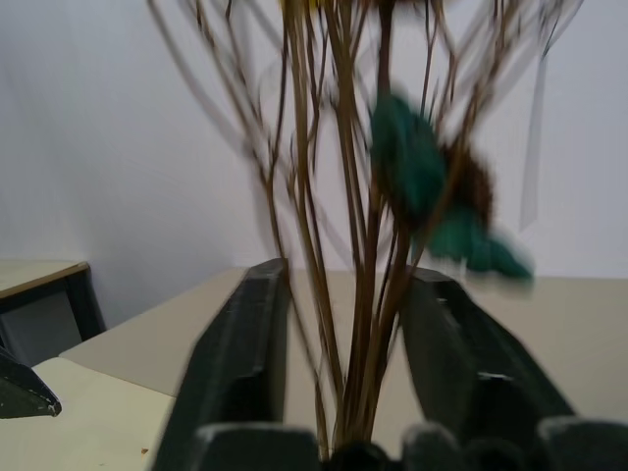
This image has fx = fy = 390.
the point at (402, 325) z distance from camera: 0.094 m
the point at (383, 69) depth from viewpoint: 0.104 m
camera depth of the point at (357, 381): 0.106 m
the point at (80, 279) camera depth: 1.067 m
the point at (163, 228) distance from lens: 0.903 m
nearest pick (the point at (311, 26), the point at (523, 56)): the point at (311, 26)
